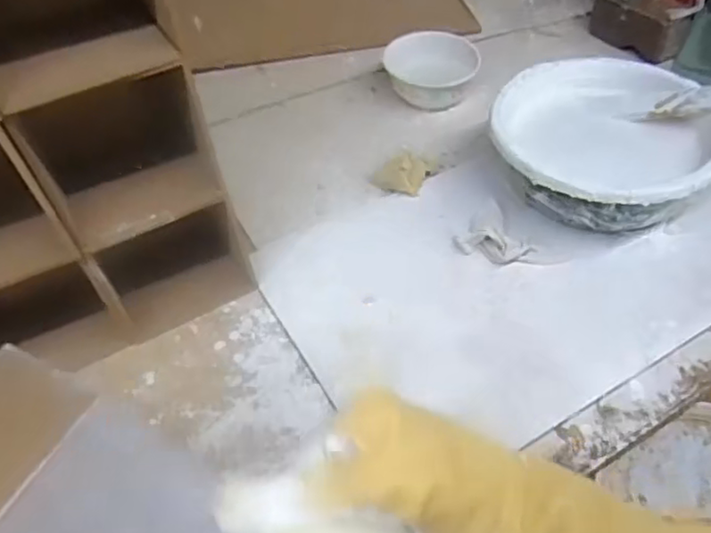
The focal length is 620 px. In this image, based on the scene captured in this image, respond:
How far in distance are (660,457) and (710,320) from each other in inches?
15.69

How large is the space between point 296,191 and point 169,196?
191 mm

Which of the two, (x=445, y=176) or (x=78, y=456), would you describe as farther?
(x=445, y=176)

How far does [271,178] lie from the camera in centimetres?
68.1

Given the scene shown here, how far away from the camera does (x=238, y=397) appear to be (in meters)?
0.499

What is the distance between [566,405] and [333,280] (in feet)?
0.762

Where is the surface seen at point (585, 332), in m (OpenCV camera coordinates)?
(0.196, 0.056, 0.507)

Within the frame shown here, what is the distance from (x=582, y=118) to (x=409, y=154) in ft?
0.591

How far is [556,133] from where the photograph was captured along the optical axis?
591 millimetres

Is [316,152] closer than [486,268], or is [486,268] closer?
[486,268]

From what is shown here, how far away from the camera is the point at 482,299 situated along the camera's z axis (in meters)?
0.534

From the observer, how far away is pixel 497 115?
0.600m

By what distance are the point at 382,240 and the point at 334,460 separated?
1.156ft

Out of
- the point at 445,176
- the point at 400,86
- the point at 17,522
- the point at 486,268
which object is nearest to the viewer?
the point at 17,522

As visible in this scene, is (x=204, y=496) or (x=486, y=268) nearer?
(x=204, y=496)

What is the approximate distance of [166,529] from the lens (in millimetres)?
256

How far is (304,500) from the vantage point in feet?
0.842

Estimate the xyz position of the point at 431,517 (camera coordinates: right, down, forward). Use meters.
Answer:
(0.033, 0.108, 0.259)

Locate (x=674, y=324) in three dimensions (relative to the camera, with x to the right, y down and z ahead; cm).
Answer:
(27.4, 5.0, 50.3)

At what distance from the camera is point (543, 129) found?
1.953ft

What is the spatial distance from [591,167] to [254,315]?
32.4 centimetres

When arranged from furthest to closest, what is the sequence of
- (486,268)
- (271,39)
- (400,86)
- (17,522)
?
(271,39) > (400,86) > (486,268) > (17,522)

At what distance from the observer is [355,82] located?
799mm
